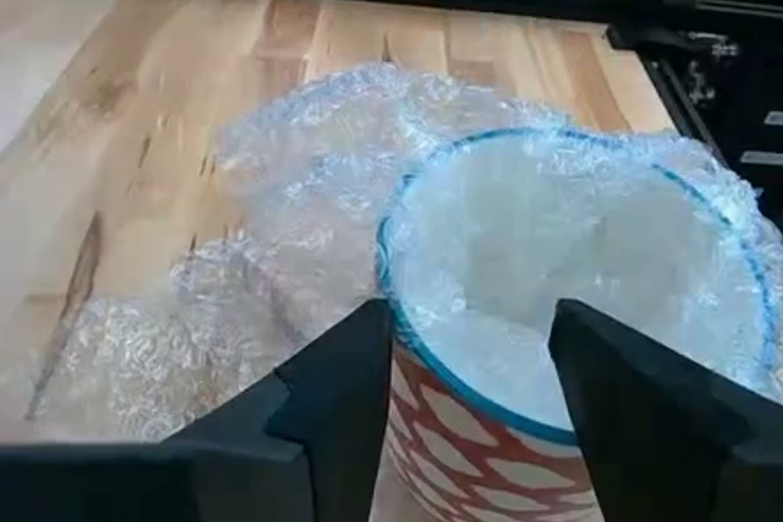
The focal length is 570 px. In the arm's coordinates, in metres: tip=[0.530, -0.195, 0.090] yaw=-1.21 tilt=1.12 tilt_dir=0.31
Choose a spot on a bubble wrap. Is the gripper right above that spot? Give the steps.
Bubble wrap: pixel (166, 350)
Spot straight below the gripper: (429, 483)
Offset right in the image: about -0.090 m
Offset up in the image: about 0.039 m
Image right, in the arm's axes = (cos(yaw), sin(yaw)) = (cos(-1.21), sin(-1.21)) = (0.353, -0.936)
Image up, in the arm's axes = (-sin(yaw), cos(yaw)) = (0.936, 0.353)
Move = offset right * image right + offset up * image up = -0.090 * (0.353, -0.936) + 0.039 * (0.936, 0.353) = (0.005, 0.098) m
Goal = tip + move = (0.530, -0.195) + (0.005, 0.098) = (0.535, -0.097) m
Distance to move = sqrt(0.005^2 + 0.098^2) = 0.098 m
Lined up (within 0.02 m)? 0.098 >= 0.02, so no
